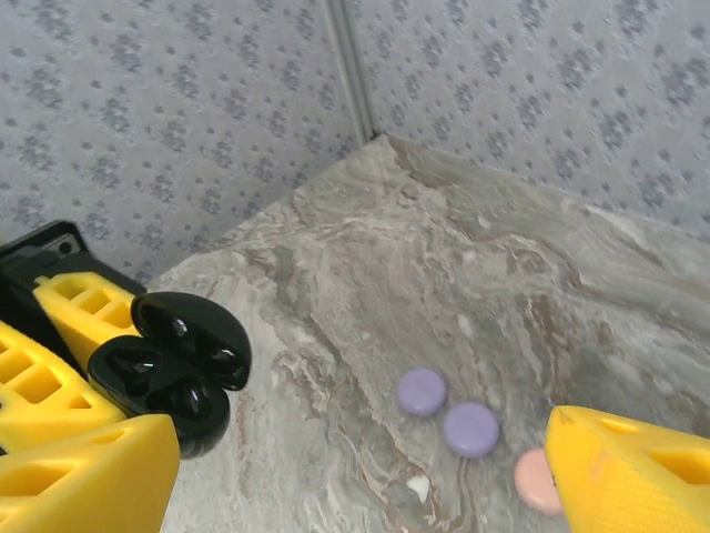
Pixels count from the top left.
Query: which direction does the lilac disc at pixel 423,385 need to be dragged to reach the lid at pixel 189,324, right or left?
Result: left
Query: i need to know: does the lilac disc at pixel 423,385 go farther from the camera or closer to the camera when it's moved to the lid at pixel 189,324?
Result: closer
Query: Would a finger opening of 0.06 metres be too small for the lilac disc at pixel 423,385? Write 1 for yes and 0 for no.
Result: 0
